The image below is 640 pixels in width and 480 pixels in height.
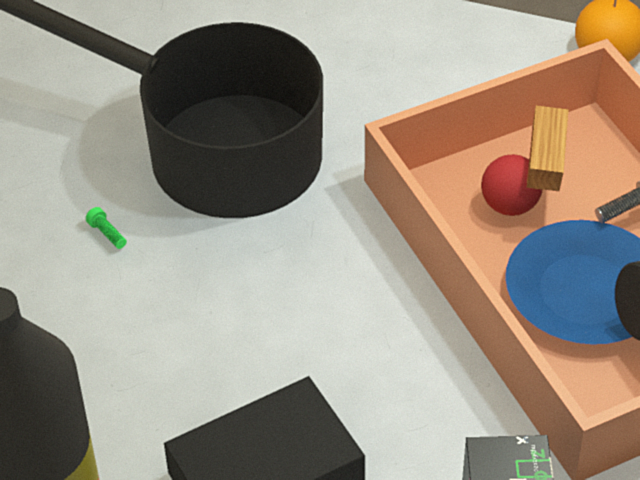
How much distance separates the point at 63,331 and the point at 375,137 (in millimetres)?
330

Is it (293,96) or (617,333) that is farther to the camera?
(293,96)

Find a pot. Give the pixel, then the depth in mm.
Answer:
(218, 108), 1664 mm

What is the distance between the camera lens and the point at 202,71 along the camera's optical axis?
64.71 inches

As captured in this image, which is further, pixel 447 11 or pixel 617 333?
pixel 447 11

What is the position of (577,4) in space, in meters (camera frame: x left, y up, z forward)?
(-0.481, 0.440, 3.154)

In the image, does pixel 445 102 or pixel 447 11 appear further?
pixel 447 11

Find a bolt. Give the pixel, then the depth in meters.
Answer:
(619, 205), 1.529 meters

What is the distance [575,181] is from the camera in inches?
62.72

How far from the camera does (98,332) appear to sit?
1485 mm

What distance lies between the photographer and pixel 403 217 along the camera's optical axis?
60.42 inches

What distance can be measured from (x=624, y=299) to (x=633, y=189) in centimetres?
14.7

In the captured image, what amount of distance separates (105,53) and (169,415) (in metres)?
0.37

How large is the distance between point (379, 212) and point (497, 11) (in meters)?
0.31

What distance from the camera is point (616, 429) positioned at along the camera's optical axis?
134.0 centimetres

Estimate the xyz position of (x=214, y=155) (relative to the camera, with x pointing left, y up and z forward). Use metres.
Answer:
(0.094, 0.075, 1.508)

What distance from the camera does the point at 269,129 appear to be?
5.393 ft

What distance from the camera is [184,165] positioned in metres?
1.53

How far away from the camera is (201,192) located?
1.55m
